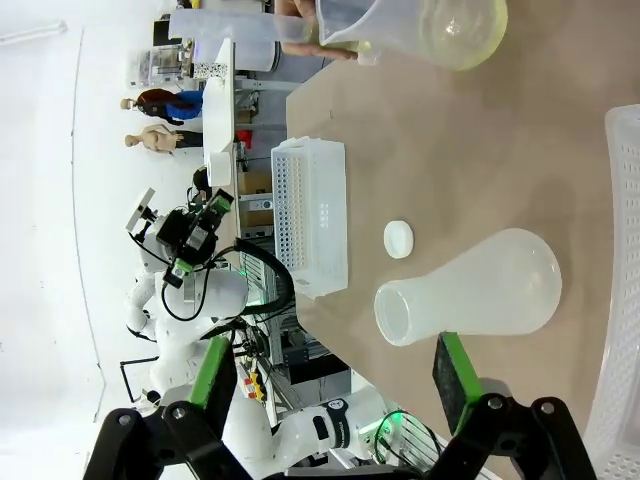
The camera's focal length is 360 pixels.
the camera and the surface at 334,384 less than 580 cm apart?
Yes.

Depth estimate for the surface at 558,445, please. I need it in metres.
About 0.075 m.

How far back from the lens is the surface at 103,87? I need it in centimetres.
About 322.2 cm.

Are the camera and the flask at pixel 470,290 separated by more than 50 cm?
No.

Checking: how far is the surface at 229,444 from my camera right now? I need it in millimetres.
About 684 mm.

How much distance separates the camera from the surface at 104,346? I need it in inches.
About 141.3 in.

